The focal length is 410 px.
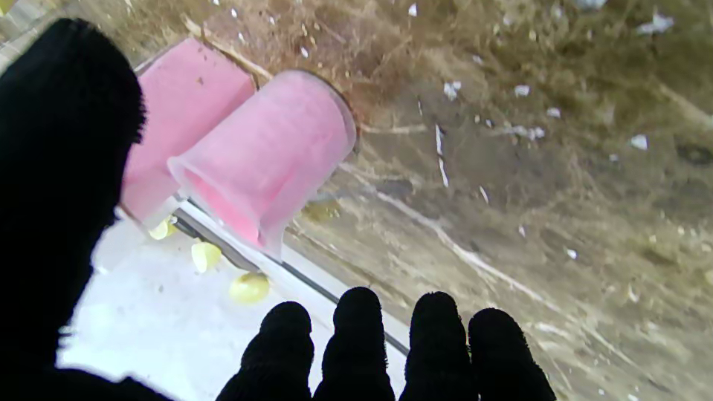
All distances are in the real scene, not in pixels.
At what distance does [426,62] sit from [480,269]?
0.153 metres

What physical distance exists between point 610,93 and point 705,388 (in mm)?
200

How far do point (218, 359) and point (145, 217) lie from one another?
0.246m

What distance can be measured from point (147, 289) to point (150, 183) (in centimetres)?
31.0

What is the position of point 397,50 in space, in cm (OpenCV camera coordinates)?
(1.6, -6.2, 16.7)

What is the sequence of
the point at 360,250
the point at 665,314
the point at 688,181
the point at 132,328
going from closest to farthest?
the point at 688,181 < the point at 665,314 < the point at 360,250 < the point at 132,328

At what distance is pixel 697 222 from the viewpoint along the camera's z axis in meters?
0.152

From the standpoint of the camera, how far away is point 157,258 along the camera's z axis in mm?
502

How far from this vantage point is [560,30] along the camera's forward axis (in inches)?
4.97

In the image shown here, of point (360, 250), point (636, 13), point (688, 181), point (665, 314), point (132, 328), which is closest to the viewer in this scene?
point (636, 13)

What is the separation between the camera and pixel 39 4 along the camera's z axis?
0.363 m

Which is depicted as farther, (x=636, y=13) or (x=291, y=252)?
(x=291, y=252)

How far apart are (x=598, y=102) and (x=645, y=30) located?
1.08 inches

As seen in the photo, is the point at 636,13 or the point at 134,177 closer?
the point at 636,13

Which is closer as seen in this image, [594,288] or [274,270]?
[594,288]

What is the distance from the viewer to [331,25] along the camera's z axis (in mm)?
176

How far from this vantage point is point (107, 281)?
47.3 cm

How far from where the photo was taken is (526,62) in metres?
0.140

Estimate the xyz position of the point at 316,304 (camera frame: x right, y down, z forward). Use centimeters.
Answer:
(-4.6, 11.8, 46.2)

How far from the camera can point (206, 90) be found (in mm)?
235

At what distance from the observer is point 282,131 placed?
0.625 feet

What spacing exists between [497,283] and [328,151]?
0.484ft

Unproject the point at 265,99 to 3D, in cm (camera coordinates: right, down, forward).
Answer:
(-4.5, -5.0, 19.9)
